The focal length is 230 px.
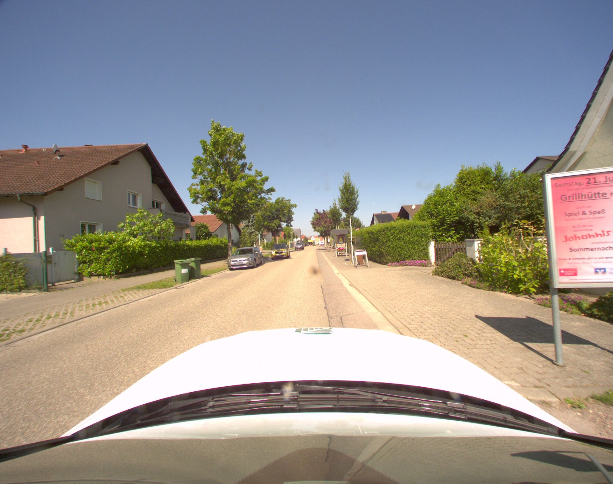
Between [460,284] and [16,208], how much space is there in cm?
2079

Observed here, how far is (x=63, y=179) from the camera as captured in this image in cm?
1278

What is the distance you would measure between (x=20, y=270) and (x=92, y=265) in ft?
10.1

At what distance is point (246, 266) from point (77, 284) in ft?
26.1

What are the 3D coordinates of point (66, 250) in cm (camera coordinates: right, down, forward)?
(-1384, 54, 1301)

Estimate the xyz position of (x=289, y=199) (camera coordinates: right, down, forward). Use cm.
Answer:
(-373, -726, 4102)

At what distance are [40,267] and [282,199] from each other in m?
31.4

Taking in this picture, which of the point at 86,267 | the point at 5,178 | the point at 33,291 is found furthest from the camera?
the point at 5,178

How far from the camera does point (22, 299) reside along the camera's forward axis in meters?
7.87

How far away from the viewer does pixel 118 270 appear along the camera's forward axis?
12463 mm

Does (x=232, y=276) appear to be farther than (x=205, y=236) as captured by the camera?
No

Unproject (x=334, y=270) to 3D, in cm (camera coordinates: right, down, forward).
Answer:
(133, 159, 1260)

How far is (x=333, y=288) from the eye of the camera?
24.5ft

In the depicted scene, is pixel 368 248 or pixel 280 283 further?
pixel 368 248

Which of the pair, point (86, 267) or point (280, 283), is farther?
point (86, 267)

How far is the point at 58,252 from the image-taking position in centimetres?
1134

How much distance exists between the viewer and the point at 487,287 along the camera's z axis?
20.2 ft

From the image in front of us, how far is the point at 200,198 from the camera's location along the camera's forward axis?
55.4 ft

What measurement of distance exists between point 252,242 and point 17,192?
30149 millimetres

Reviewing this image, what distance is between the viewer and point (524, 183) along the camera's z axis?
12.0 m

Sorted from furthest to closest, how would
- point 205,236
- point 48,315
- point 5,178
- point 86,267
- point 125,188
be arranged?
1. point 205,236
2. point 125,188
3. point 5,178
4. point 86,267
5. point 48,315

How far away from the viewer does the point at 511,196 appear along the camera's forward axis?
12.6 m

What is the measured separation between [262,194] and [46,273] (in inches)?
498
